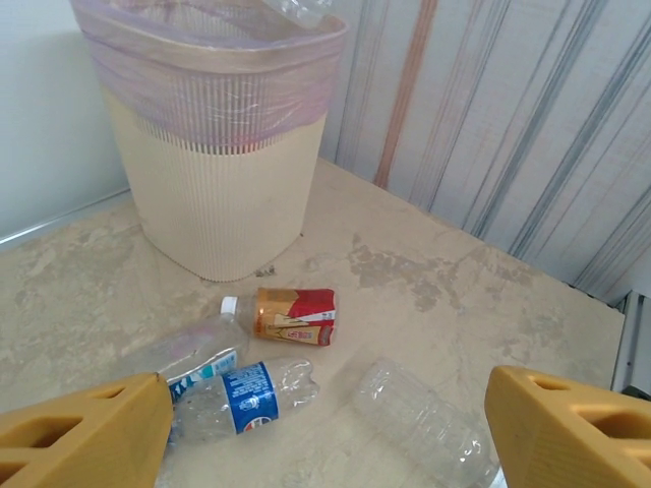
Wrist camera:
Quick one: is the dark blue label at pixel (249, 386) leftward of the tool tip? Yes
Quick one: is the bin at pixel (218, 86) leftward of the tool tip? Yes
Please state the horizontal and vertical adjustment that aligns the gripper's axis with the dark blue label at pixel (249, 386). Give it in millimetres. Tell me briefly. It's 68 mm to the left and 208 mm down.
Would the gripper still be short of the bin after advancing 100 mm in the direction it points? Yes
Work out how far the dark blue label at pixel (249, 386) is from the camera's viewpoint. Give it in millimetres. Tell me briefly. Somewhere near 363 mm.
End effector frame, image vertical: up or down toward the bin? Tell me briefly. The answer is up.
